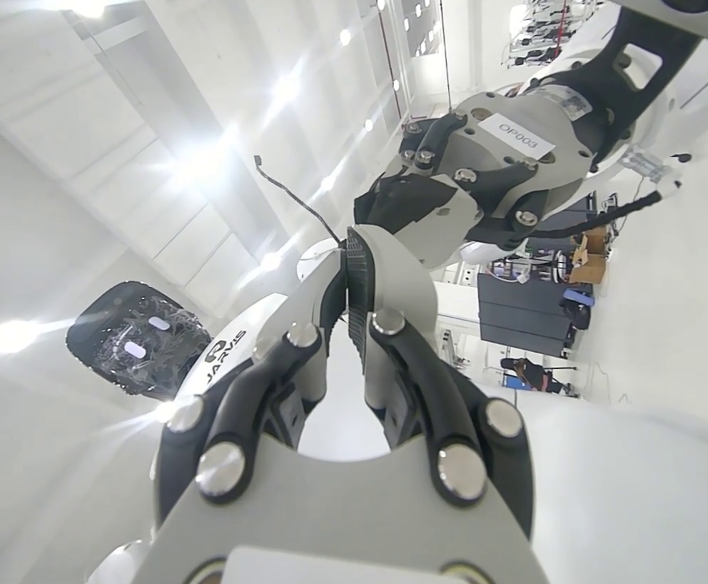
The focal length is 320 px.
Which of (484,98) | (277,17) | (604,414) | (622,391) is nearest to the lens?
(484,98)

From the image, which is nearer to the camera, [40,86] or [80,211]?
[40,86]

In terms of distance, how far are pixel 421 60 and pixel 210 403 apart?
8454mm

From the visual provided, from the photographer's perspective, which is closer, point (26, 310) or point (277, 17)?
point (26, 310)

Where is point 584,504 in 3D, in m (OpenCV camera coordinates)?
(0.168, 0.151, 0.264)

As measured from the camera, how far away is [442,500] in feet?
0.205

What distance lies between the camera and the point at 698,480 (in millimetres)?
264

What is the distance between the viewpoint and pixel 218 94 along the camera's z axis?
13.814 feet

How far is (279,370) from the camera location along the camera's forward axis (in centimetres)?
8.2

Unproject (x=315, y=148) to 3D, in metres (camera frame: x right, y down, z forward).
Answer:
(-0.752, -2.806, 5.761)

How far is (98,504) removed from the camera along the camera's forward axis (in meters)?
4.626

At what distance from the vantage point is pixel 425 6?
5.802 meters

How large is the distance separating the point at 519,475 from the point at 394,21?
325.83 inches

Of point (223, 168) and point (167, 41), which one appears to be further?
point (223, 168)

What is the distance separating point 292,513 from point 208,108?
5.366 m

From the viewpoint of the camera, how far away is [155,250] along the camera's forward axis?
4407mm

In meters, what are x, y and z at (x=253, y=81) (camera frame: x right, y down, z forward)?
(-1.587, -3.346, 4.509)

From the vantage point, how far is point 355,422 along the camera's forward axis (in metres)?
0.341

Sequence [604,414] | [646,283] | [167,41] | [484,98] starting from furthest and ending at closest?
[167,41] → [646,283] → [604,414] → [484,98]

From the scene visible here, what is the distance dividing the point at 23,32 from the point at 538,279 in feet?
21.766

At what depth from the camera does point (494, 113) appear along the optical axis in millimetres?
163

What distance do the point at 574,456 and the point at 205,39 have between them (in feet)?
18.144

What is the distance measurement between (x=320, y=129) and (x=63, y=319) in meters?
4.902
